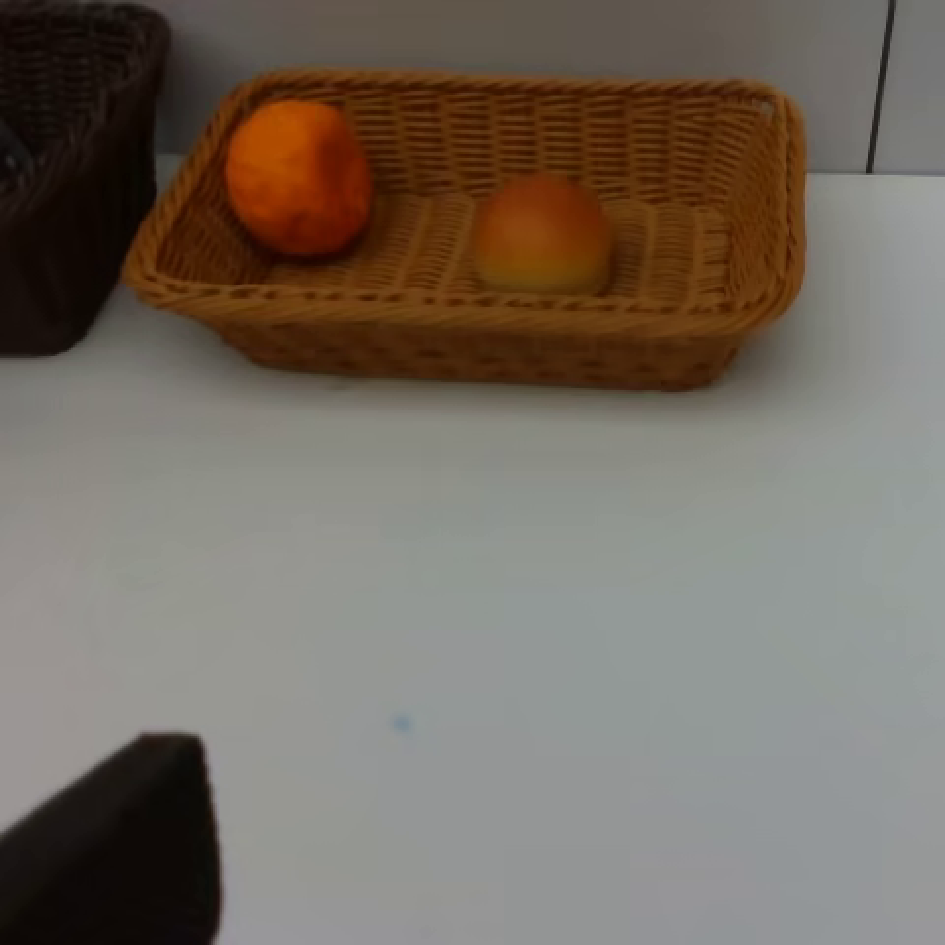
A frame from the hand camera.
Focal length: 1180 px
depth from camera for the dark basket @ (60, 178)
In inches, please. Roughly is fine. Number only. 21
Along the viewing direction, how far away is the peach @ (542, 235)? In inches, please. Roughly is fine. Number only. 21
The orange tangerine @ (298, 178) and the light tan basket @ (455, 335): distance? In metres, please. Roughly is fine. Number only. 0.13
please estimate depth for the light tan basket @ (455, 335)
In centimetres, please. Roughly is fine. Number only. 51
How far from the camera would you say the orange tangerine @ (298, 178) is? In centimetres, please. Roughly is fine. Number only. 56
